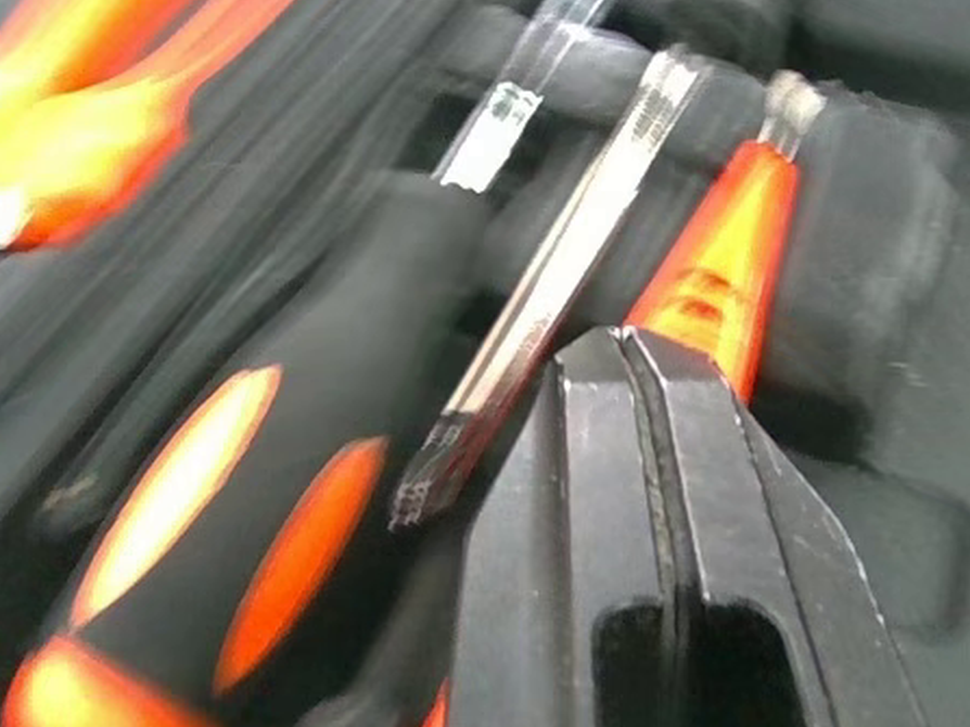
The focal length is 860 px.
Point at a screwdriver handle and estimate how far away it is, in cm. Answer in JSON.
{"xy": [246, 513], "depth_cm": 9.5}
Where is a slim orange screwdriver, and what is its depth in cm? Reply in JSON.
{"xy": [710, 291], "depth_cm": 11.6}
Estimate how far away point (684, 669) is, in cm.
6.6
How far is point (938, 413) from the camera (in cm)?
11.9
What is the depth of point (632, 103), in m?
0.142
